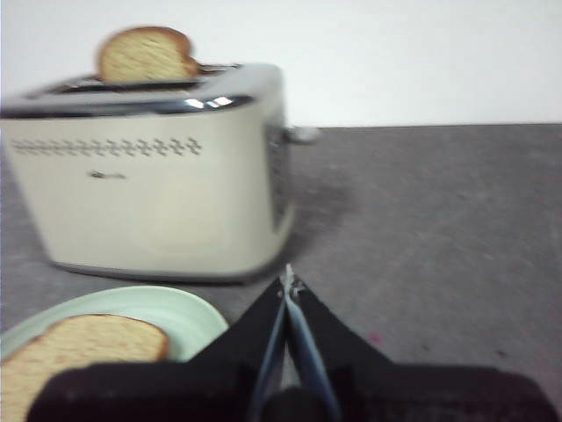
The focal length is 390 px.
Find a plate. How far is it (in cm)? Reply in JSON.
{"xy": [189, 317], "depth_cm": 32.8}
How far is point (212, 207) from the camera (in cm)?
32.9
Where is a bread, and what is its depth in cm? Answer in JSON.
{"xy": [80, 347], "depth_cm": 29.4}
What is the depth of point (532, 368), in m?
0.275
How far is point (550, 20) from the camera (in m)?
0.626
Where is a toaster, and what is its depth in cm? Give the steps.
Position in the image: (150, 194)
Edge pixels: (153, 81), (171, 279)
Size in pixels = sqrt((171 - 153)**2 + (279 - 81)**2) = 199 px
Physical size ~ 18.0 cm
Distance = focal length * physical size / size in pixels = 390 * 18.0 / 199 = 35.3 cm
